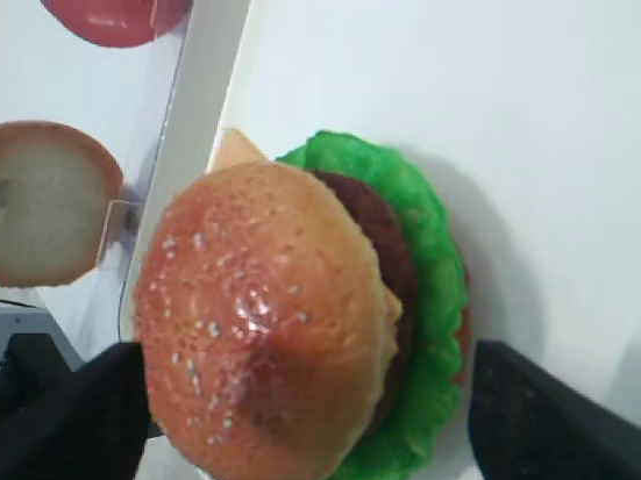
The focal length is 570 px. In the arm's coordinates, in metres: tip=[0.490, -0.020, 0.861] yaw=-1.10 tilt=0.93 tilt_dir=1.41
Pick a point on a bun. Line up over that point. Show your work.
Bun: at (265, 316)
Going straight down, the gripper lands at: (353, 373)
Gap right in the image ≈ -0.015 m
Gap up in the image ≈ 0.013 m
Image right, in the arm's axes = (cos(yaw), sin(yaw)) = (cos(-1.10), sin(-1.10)) = (0.454, -0.891)
Image up, in the arm's axes = (-sin(yaw), cos(yaw)) = (0.891, 0.454)
Move = gap right × image right + gap up × image up = -0.015 × (0.454, -0.891) + 0.013 × (0.891, 0.454) = (0.005, 0.019) m
Target = tip + move = (0.490, -0.020) + (0.005, 0.019) = (0.495, -0.001) m
Length of the move = √(0.005² + 0.019²) = 0.01965 m
Lined up before the move (within 0.02 m)? 0.01965 < 0.02, so yes
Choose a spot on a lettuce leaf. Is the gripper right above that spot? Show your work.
Lettuce leaf: at (379, 465)
Going straight down, the gripper lands at: (353, 373)
Gap right in the image ≈ -0.026 m (as if seen from straight overhead; perspective puts the point's pixel right of the landing spot)
Gap up in the image ≈ -0.032 m
Image right, in the arm's axes = (cos(yaw), sin(yaw)) = (cos(-1.10), sin(-1.10)) = (0.454, -0.891)
Image up, in the arm's axes = (-sin(yaw), cos(yaw)) = (0.891, 0.454)
Move = gap right × image right + gap up × image up = -0.026 × (0.454, -0.891) + (-0.032) × (0.891, 0.454) = (-0.040, 0.009) m
Target = tip + move = (0.490, -0.020) + (-0.040, 0.009) = (0.450, -0.011) m
Length of the move = √((-0.040)² + 0.009²) = 0.041 m
Lined up (within 0.02 m)? 0.041 ≥ 0.02, so no
